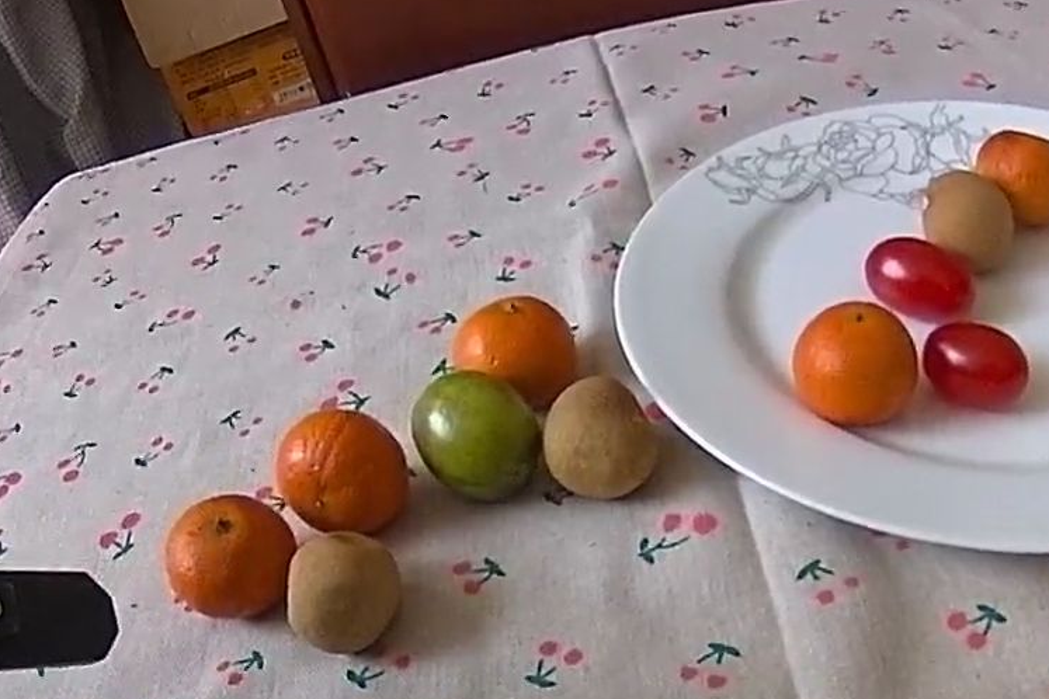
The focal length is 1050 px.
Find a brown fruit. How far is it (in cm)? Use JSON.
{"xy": [600, 449], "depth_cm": 23.4}
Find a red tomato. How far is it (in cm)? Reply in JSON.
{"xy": [975, 361], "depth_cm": 21.6}
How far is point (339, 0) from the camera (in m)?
0.48
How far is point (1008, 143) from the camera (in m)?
0.26
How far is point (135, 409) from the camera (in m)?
0.33
